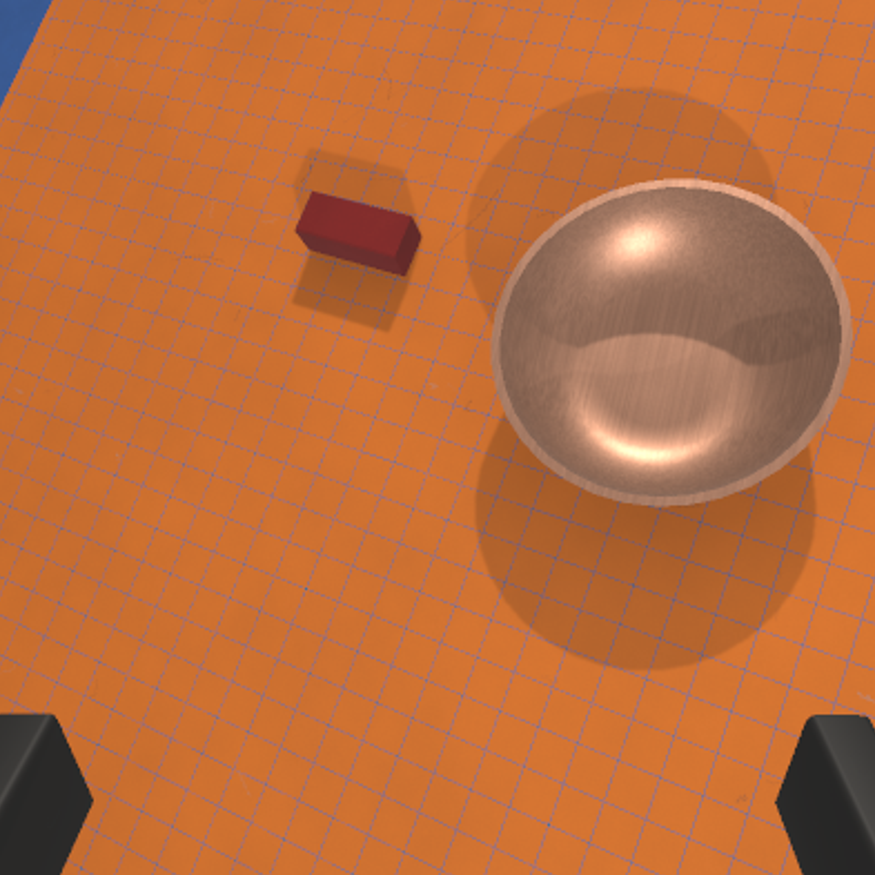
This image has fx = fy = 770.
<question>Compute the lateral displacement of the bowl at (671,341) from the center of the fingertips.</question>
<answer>right 77mm</answer>
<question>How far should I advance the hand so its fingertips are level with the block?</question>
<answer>approximately 242mm</answer>
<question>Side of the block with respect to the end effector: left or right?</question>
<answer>left</answer>
